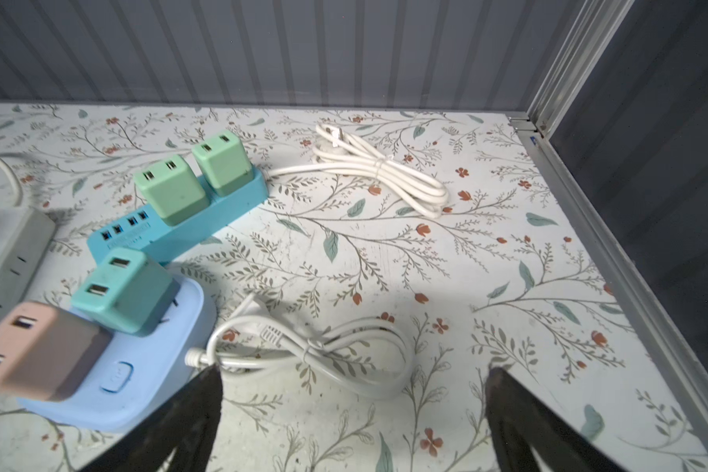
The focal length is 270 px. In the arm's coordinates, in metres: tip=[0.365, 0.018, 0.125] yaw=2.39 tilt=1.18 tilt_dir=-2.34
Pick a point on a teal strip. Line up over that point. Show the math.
Teal strip: at (176, 228)
Where the gripper would land: (347, 425)
Error right in the picture ≈ -0.159 m
Error up in the picture ≈ 0.139 m
Picture right, in the arm's axes = (cos(yaw), sin(yaw)) = (cos(2.39), sin(2.39)) = (-0.731, 0.683)
Picture up, in the arm's axes = (-sin(yaw), cos(yaw)) = (-0.683, -0.731)
Move = error right × picture right + error up × picture up = -0.159 × (-0.731, 0.683) + 0.139 × (-0.683, -0.731) = (0.021, -0.210) m
Goal = tip + move = (0.365, 0.018) + (0.021, -0.210) = (0.386, -0.192) m
Length of the move = √(0.021² + (-0.210)²) = 0.211 m
Lined up before the move (within 0.02 m)? 0.211 ≥ 0.02, so no
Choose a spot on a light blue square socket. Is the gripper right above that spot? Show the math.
Light blue square socket: at (146, 368)
Where the gripper would land: (347, 425)
Error right in the picture ≈ -0.134 m
Error up in the picture ≈ 0.028 m
Picture right, in the arm's axes = (cos(yaw), sin(yaw)) = (cos(2.39), sin(2.39)) = (-0.731, 0.683)
Picture up, in the arm's axes = (-sin(yaw), cos(yaw)) = (-0.683, -0.731)
Move = error right × picture right + error up × picture up = -0.134 × (-0.731, 0.683) + 0.028 × (-0.683, -0.731) = (0.079, -0.112) m
Goal = tip + move = (0.365, 0.018) + (0.079, -0.112) = (0.444, -0.094) m
Length of the move = √(0.079² + (-0.112)²) = 0.137 m
Lined up (within 0.02 m)? 0.137 ≥ 0.02, so no
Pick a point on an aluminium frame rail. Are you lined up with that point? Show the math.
Aluminium frame rail: at (595, 228)
Where the gripper would land: (347, 425)
Error right in the picture ≈ 0.291 m
Error up in the picture ≈ 0.176 m
Picture right, in the arm's axes = (cos(yaw), sin(yaw)) = (cos(2.39), sin(2.39)) = (-0.731, 0.683)
Picture up, in the arm's axes = (-sin(yaw), cos(yaw)) = (-0.683, -0.731)
Move = error right × picture right + error up × picture up = 0.291 × (-0.731, 0.683) + 0.176 × (-0.683, -0.731) = (-0.333, 0.070) m
Goal = tip + move = (0.365, 0.018) + (-0.333, 0.070) = (0.032, 0.088) m
Length of the move = √((-0.333)² + 0.070²) = 0.340 m
Lined up (within 0.02 m)? 0.340 ≥ 0.02, so no
